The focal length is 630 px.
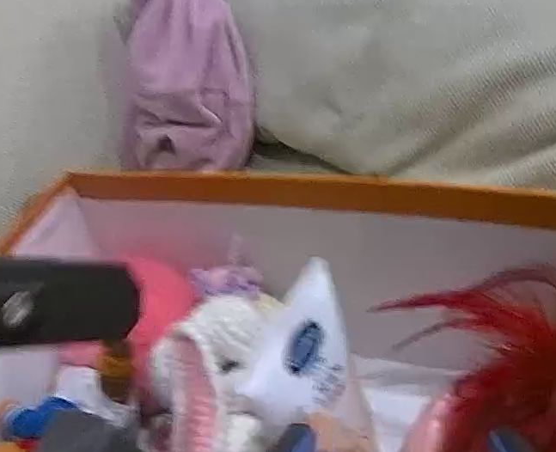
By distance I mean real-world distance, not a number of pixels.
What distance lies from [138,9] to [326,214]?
0.344 metres

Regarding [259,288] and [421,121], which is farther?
[421,121]

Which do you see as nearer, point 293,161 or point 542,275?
point 542,275

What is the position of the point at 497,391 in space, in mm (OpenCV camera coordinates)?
(71, 54, 194)

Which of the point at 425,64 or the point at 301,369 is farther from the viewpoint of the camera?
the point at 425,64

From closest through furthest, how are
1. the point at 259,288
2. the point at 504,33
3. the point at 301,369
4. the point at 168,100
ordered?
1. the point at 301,369
2. the point at 259,288
3. the point at 504,33
4. the point at 168,100

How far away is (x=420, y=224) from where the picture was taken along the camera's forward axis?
24.2cm

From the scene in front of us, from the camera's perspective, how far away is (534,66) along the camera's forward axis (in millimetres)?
355

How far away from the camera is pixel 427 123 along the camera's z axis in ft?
1.293

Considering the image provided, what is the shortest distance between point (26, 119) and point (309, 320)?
350 mm

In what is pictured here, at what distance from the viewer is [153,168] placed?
49.3cm

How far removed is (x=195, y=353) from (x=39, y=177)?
0.285 metres

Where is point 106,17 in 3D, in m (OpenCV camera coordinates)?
(-0.155, -0.182, 0.529)

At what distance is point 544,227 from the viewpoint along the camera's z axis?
21.8 cm

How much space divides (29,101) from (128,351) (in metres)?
0.286

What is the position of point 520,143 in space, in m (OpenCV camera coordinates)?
(0.142, -0.051, 0.360)

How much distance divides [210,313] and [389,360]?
0.317ft

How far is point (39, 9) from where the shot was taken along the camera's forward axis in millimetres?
491

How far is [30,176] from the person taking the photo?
1.533 feet

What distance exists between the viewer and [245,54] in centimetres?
47.5

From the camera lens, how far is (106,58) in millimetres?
524

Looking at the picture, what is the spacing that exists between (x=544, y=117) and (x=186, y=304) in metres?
0.228

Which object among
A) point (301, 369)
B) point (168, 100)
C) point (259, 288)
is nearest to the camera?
point (301, 369)
